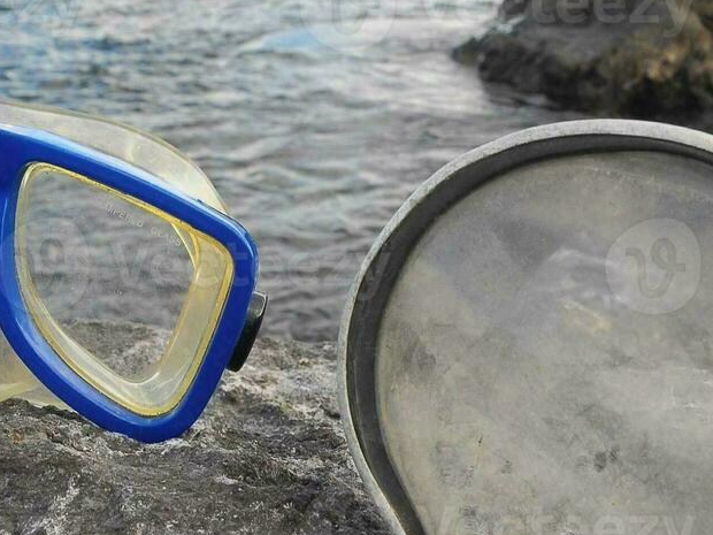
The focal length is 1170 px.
Q: How long is the rectangular mask lens located at <119, 285> physically?
[a] 37.6 centimeters [b] 18.2 centimeters [c] 8.8 centimeters
A: c
Q: Who is nearer to the camera, the circular foggy lens located at <659, 428> or the rectangular mask lens located at <119, 285>?
[a] the circular foggy lens [b] the rectangular mask lens
A: a
Q: How wide is the rectangular mask lens located at <119, 285>, for grasping purposes?
[a] 2.8 centimeters [b] 1.3 centimeters [c] 13.3 centimeters [d] 6.1 centimeters
A: d
